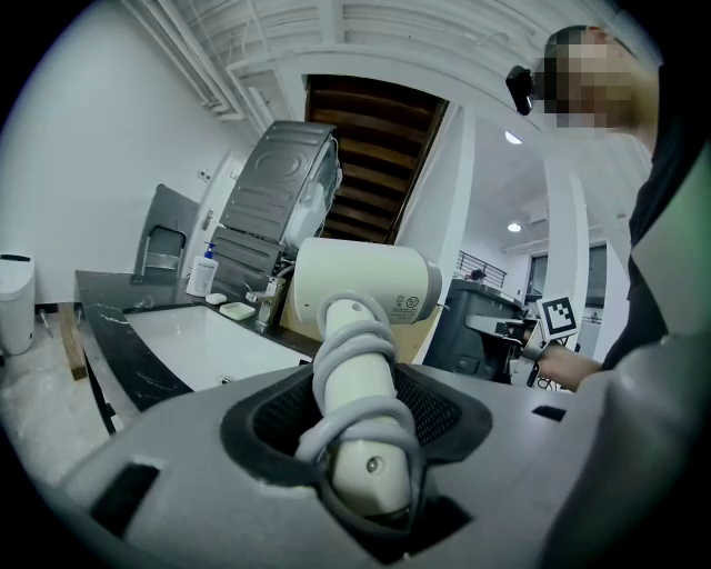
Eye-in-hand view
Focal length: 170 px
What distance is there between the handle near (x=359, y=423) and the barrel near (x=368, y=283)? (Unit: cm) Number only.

9.6

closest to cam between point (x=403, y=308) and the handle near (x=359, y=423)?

handle near (x=359, y=423)

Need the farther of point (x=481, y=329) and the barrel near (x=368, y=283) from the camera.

point (x=481, y=329)

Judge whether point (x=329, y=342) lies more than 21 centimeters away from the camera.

nope

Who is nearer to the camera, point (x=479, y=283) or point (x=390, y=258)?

point (x=390, y=258)

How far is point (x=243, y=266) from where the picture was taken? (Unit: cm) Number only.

85.4

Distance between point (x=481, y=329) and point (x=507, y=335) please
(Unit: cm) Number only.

4.4

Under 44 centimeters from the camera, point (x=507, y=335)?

yep

